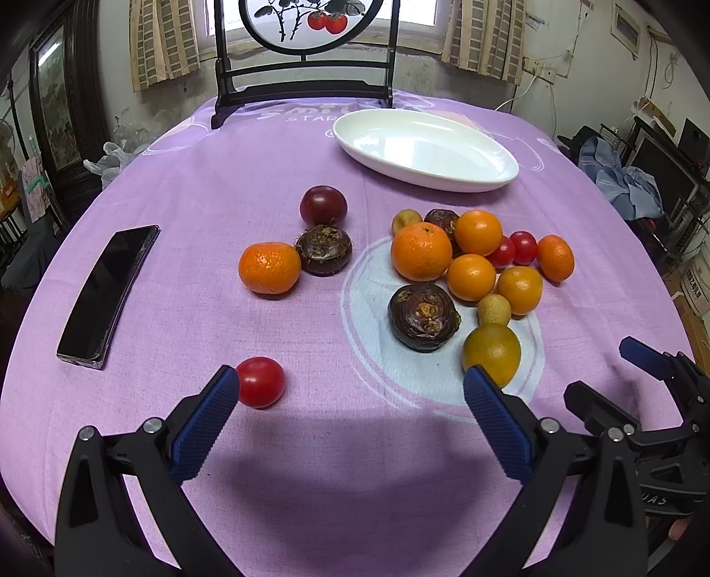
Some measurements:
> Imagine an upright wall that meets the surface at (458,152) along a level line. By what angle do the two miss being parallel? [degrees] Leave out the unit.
86
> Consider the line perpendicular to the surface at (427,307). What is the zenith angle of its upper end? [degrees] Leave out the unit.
7
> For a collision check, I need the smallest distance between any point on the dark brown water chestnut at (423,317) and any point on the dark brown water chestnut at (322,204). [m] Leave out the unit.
0.081
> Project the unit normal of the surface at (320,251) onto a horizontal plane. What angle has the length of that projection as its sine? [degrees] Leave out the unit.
14
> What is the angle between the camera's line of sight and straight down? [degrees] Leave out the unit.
37
